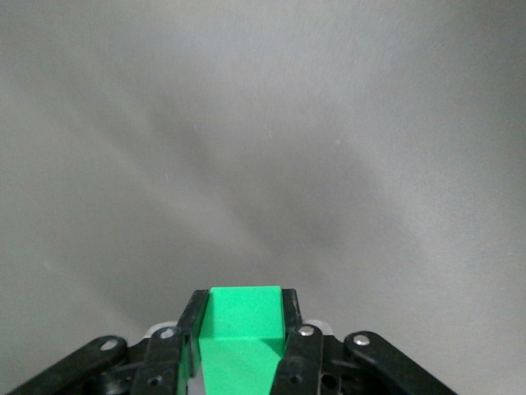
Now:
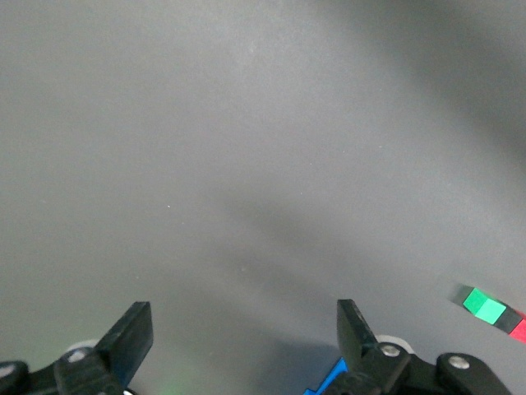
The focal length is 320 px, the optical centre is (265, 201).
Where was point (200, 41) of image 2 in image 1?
out of view
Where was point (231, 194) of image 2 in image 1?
[30, 129]
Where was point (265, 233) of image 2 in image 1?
[87, 219]
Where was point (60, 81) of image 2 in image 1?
out of view
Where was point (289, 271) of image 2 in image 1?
[121, 290]
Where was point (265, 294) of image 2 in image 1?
[78, 310]
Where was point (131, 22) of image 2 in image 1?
out of view
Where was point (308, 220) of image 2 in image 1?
[167, 224]
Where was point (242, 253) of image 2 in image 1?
[45, 239]
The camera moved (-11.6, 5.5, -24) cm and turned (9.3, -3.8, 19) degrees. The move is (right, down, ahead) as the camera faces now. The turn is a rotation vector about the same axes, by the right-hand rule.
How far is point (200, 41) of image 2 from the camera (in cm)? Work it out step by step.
In image 1: out of view, so can't triangulate
Estimated depth ≈ 44.2 cm
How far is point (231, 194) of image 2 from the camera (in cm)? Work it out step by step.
In image 1: (30, 129)
Lens distortion: small
Corrected for the turn = (30, 129) rotated by (-9.3, 3.8, -19) degrees = (60, 256)
Disparity in x = 60 - 231 = -171 px
Pixels from centre = 60 - 265 = -205 px
Depth = (focal length · move right - pixels from centre · move ahead) / disparity = (320 · (-11.6) - (-205) · (-24)) / (-171) = (-3712 - 4920) / (-171) = -8632 / (-171) = 50.5 cm
